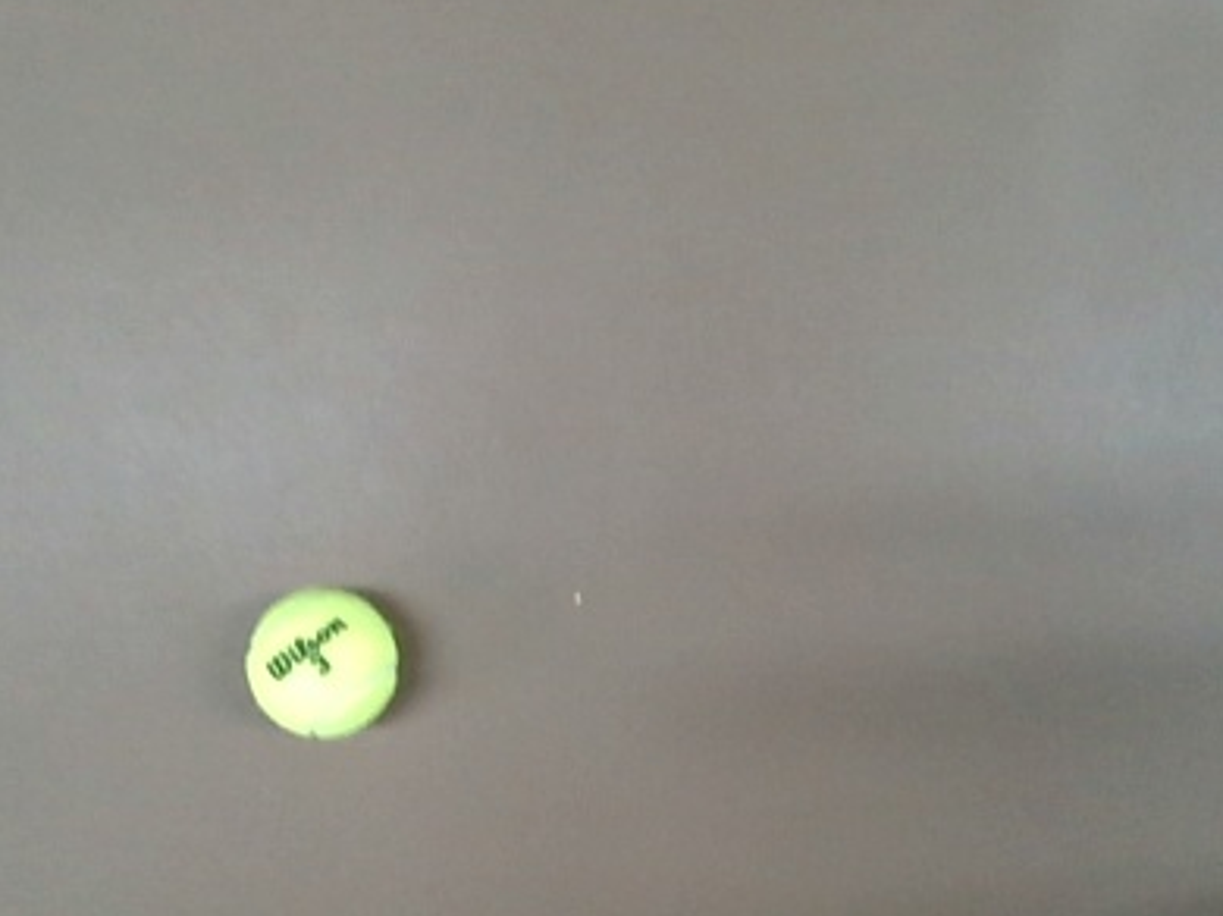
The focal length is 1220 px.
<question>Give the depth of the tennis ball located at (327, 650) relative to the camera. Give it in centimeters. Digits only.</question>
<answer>54.3</answer>
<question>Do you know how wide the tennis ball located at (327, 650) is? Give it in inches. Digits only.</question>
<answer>2.7</answer>
